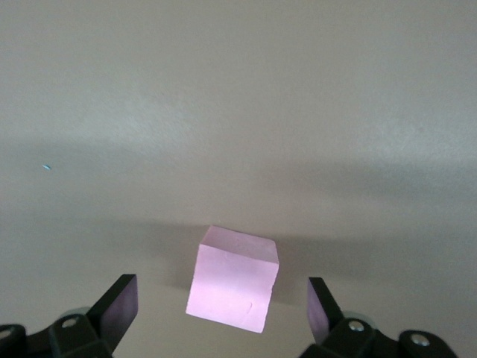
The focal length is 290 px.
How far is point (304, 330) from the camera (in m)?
0.289
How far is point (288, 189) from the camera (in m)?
0.273
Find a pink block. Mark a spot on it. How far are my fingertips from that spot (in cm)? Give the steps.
Where the fingertips would meet: at (222, 291), depth ≈ 16.4 cm
Pink block: at (235, 271), depth ≈ 22.6 cm
Ahead = object depth - fingertip depth = 22.6 - 16.4 = 6.2 cm
Right of the fingertips ≈ 0.6 cm
Down from the fingertips ≈ 0.8 cm
Distance = √(ahead² + right² + down²) = √(6.2² + 0.6² + 0.8²) = 6.3 cm
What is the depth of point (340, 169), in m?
0.268
